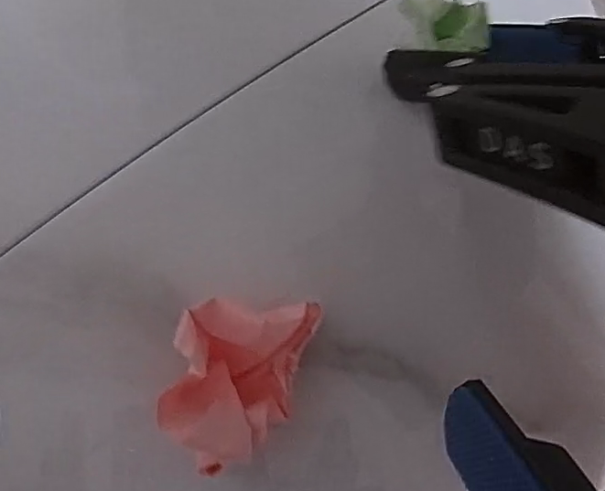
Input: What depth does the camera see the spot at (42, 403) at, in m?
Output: 0.142 meters, roughly.
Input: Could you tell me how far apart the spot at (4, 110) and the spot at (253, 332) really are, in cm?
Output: Approximately 11.5 centimeters.
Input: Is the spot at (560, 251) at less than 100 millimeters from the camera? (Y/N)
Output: N
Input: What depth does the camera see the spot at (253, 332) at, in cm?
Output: Roughly 14.9 centimeters.
